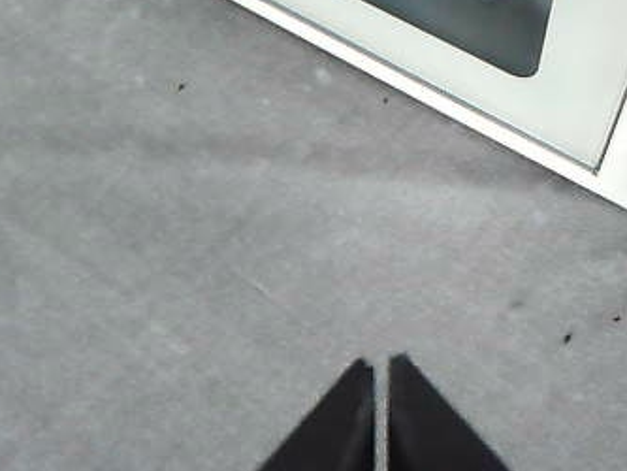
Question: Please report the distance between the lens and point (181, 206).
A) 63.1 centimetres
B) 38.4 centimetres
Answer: B)

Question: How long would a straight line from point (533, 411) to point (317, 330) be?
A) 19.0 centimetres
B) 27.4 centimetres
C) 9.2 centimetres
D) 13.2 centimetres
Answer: C)

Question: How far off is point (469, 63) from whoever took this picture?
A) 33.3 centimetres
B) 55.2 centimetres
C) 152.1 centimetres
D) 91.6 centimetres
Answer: A)

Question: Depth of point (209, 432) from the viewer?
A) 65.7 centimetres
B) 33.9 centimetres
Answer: B)

